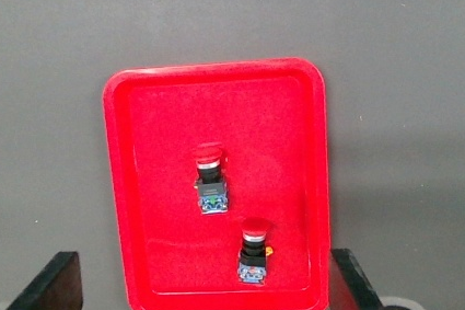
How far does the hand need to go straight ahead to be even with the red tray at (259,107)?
around 37.0 centimeters

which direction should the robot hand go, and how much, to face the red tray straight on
4.3 centimeters right and 4.2 centimeters up

